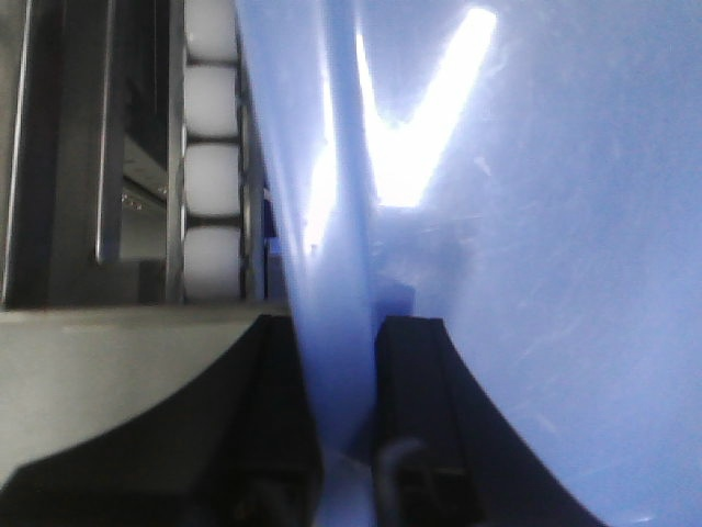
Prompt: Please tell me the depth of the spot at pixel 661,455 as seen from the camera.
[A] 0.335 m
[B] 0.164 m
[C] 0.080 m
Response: B

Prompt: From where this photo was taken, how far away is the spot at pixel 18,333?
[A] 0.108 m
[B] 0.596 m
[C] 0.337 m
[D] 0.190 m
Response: D

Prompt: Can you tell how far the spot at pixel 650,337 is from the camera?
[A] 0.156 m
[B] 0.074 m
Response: A

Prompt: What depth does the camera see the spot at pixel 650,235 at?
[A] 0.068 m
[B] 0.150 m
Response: B

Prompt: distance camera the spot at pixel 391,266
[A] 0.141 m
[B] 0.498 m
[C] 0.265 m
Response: A

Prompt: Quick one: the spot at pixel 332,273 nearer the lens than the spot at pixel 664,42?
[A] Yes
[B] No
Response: A

